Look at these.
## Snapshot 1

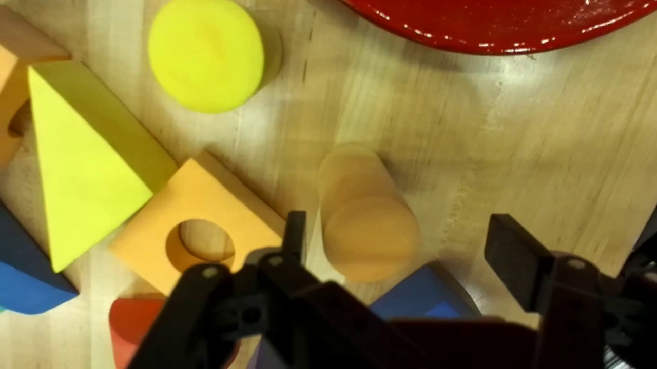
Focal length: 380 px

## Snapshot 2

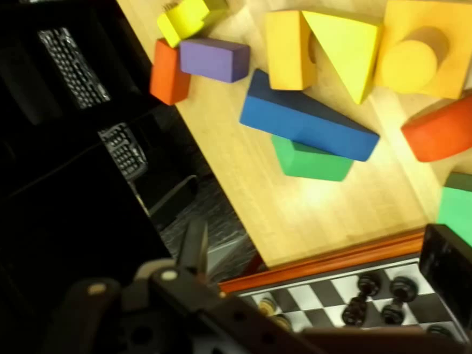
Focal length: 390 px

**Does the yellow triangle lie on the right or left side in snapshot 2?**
right

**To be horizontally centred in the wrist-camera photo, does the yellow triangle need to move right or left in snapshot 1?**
right

